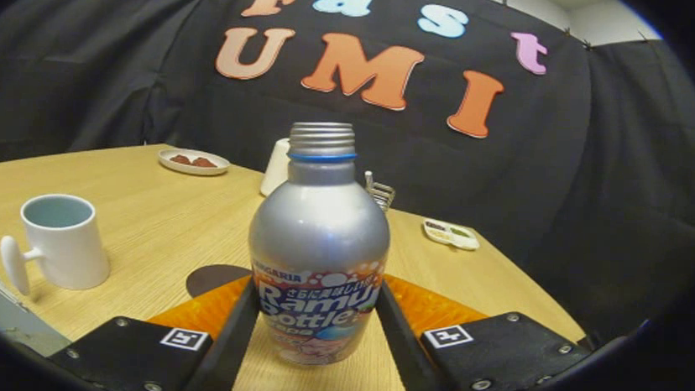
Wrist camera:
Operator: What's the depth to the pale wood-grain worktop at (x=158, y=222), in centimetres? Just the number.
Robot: 33.6
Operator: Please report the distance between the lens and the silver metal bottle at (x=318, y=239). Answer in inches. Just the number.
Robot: 4.1
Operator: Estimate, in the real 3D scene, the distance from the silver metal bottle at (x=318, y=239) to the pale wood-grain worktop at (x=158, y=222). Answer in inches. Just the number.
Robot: 14.2
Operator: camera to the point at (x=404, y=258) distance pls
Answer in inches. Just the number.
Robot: 20.7
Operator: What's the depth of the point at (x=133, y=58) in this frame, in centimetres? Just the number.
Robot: 64.3
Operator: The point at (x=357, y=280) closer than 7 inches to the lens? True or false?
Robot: True.
